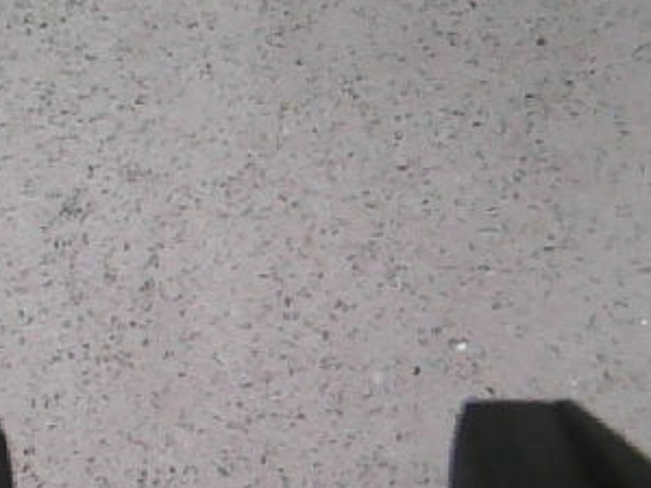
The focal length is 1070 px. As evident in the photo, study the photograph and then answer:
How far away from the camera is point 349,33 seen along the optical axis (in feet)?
1.21

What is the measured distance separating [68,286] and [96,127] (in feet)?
0.19

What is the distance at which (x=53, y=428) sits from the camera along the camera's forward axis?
0.955ft

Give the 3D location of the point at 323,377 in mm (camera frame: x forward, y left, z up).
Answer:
(307, 1, -38)

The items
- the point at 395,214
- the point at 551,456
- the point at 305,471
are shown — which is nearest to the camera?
the point at 551,456

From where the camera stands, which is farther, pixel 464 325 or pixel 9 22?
pixel 9 22

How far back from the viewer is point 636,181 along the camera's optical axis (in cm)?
35.0

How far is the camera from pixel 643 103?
36.5cm

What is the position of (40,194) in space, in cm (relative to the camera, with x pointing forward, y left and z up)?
(32.6, 8.8, 1.5)

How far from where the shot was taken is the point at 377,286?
0.32m

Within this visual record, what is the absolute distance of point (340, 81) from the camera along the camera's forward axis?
1.178ft

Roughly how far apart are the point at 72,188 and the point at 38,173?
1.3 cm

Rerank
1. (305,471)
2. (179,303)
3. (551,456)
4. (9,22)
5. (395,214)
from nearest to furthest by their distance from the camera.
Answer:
(551,456) < (305,471) < (179,303) < (395,214) < (9,22)

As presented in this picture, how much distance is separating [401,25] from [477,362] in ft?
0.41

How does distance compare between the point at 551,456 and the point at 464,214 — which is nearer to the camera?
the point at 551,456

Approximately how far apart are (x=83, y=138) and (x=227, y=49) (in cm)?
6.0

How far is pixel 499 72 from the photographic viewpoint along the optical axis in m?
0.37

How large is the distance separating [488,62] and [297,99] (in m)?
0.07

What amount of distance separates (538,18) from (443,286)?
0.11m

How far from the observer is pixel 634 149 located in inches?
14.02

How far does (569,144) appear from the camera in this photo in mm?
354

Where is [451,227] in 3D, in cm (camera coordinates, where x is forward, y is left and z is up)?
(33.5, -3.8, 0.5)
